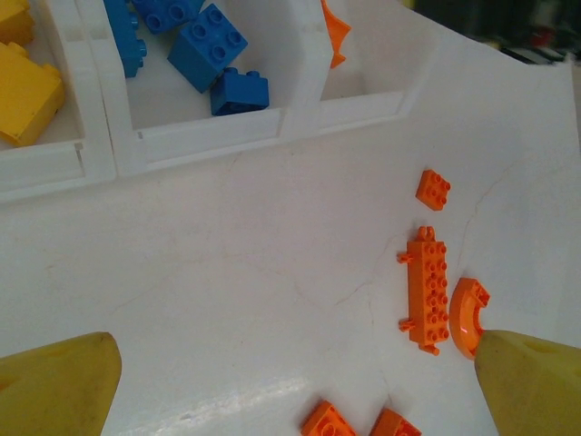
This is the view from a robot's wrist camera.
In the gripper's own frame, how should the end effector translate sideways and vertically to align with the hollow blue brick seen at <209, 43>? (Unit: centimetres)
Left: 5.3cm, up: 7.4cm
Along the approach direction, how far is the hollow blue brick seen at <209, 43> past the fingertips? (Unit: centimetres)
About 17.2cm
